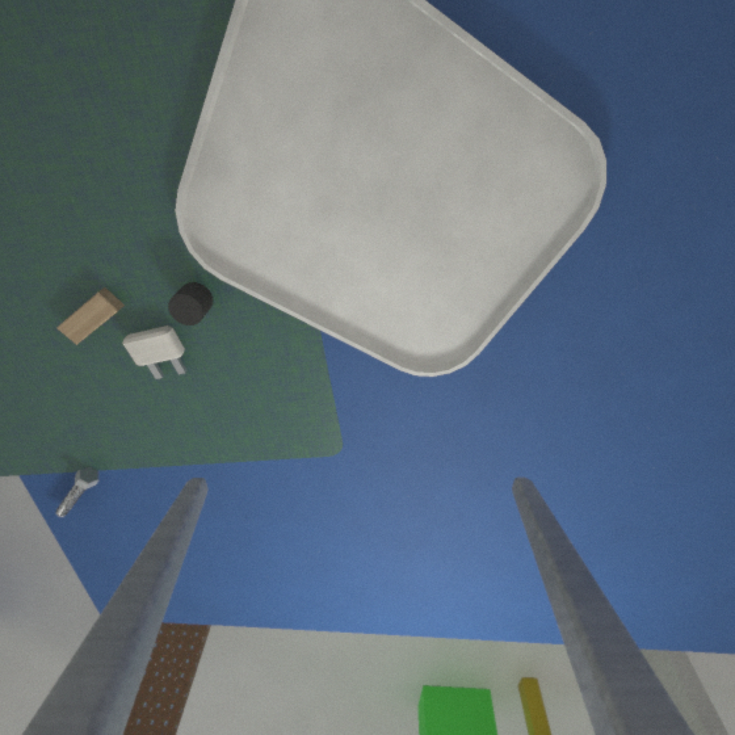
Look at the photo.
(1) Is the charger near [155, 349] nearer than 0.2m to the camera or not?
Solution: No
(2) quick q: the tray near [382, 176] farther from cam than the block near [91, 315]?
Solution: No
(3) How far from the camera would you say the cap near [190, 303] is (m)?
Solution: Around 0.316m
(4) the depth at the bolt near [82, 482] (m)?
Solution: Around 0.434m
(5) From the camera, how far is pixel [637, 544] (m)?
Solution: Around 0.486m
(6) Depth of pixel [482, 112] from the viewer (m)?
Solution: Around 0.261m
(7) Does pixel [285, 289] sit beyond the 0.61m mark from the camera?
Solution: No
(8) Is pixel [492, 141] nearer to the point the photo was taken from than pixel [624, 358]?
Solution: Yes
